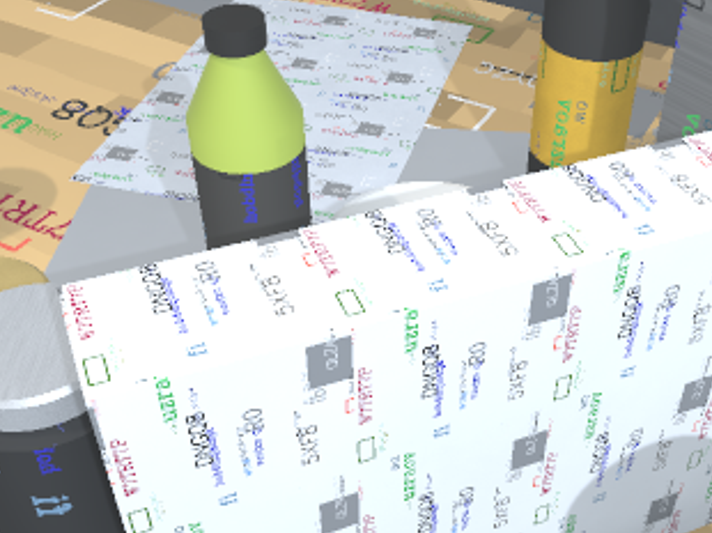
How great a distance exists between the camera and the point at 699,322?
1.145 ft

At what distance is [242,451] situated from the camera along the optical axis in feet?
0.993

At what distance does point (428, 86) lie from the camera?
0.771 m

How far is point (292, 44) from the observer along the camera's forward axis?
0.826 m

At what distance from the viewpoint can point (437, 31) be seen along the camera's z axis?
2.761ft

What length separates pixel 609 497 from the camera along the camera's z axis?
40.1 cm

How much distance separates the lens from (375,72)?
0.789 meters

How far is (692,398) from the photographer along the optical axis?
37.8 cm
